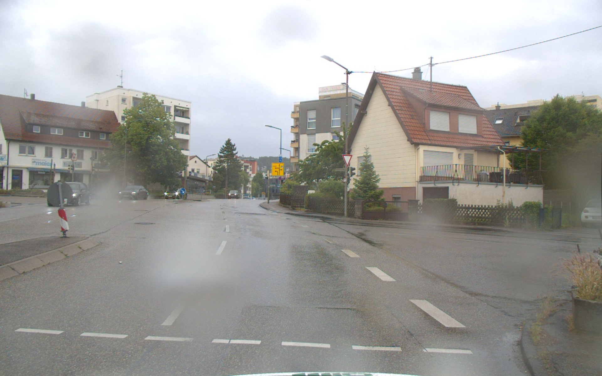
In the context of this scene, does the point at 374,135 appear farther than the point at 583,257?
Yes

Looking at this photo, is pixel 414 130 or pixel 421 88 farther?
pixel 421 88

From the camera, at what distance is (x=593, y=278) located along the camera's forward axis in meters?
5.67

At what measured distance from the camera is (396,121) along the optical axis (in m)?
32.5

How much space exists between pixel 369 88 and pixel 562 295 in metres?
29.0

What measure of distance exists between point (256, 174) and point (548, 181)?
3262 centimetres

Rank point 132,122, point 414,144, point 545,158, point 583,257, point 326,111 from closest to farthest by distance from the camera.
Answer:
point 583,257 → point 414,144 → point 545,158 → point 326,111 → point 132,122

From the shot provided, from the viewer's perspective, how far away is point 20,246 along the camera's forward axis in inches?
470

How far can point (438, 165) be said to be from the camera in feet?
103

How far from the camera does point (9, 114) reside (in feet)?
225

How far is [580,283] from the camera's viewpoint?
5.67m

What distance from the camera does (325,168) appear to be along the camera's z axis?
4063cm

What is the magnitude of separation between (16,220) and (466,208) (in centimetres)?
1971

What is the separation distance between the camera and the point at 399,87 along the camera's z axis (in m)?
33.7

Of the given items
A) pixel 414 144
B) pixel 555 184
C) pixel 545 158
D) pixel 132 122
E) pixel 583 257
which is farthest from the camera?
pixel 132 122

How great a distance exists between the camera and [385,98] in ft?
110

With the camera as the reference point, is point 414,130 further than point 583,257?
Yes

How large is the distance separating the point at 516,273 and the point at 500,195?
66.9 ft

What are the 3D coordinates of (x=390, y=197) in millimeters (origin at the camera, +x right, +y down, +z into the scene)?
(5499, 794, 32746)

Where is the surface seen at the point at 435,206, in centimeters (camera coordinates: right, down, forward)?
(666, 105, 2606)

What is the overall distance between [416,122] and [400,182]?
372 centimetres

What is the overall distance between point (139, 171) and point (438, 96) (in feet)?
155

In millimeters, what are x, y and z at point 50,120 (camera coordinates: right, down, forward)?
(-36293, -8676, 71827)
